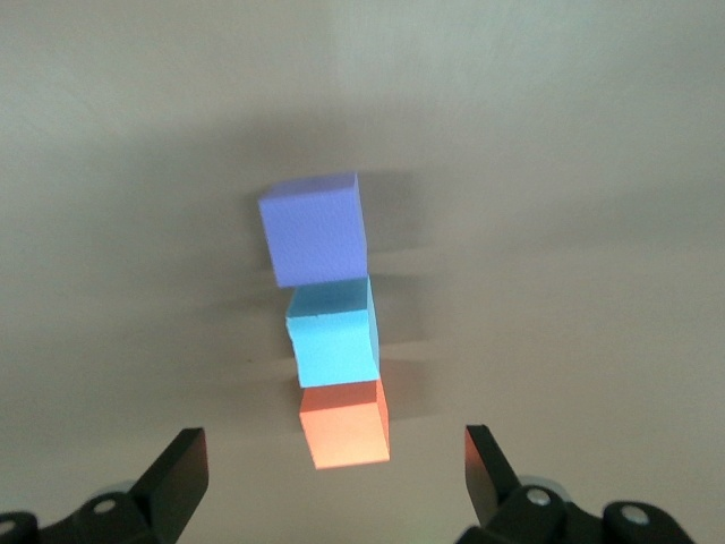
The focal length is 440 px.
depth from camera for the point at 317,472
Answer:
45.7 cm
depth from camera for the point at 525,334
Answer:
38.3 cm
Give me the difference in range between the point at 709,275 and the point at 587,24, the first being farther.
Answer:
7.1 cm
